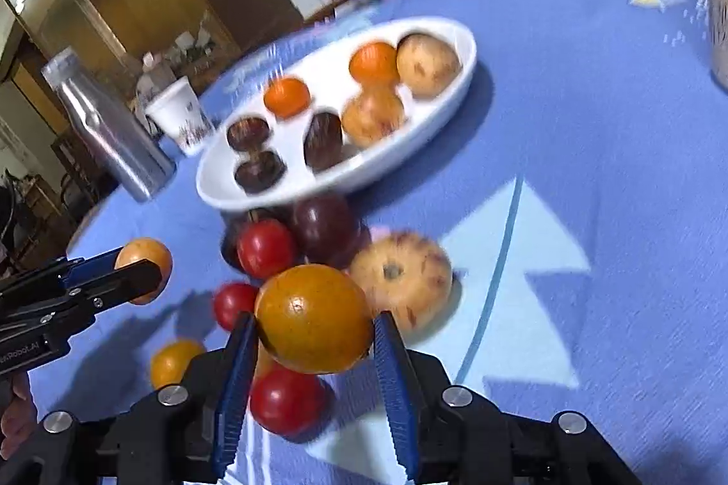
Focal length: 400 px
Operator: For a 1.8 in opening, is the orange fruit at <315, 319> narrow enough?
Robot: Yep.
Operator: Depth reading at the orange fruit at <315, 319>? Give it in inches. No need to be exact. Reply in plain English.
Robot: Maybe 5 in.
